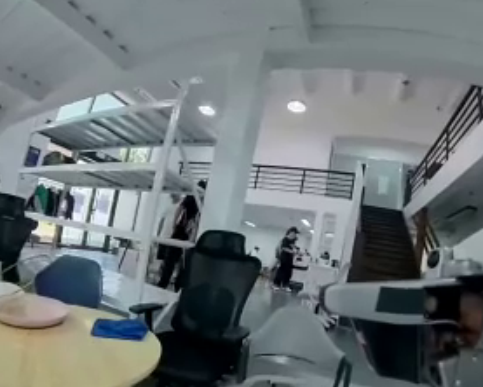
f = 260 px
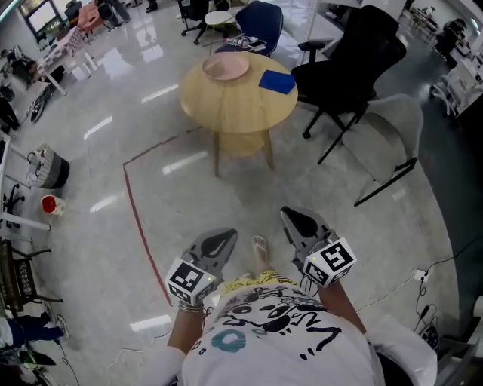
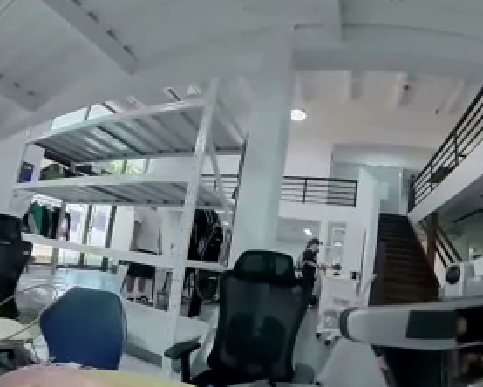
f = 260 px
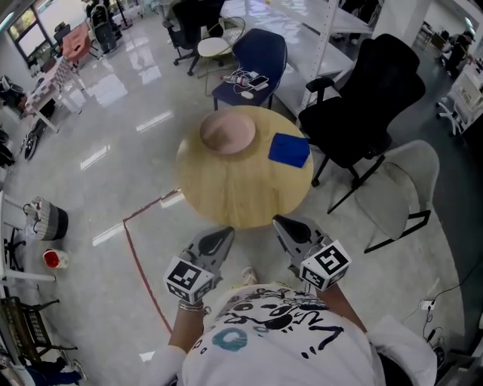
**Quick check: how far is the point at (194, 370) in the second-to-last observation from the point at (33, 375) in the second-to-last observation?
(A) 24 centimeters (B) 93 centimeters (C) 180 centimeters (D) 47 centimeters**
B

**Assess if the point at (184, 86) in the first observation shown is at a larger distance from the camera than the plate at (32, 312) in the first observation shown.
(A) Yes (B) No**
A

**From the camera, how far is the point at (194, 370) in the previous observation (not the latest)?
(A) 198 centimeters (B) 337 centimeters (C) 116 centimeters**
C

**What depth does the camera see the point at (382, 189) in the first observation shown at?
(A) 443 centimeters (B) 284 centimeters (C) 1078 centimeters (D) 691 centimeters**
D

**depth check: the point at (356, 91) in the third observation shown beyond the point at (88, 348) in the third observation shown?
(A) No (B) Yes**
B

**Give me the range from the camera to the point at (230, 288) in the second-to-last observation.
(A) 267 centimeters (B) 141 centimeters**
B

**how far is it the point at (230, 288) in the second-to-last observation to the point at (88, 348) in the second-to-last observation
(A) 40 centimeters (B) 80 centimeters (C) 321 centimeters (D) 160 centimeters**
B

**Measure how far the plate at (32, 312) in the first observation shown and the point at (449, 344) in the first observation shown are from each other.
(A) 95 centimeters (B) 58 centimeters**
A

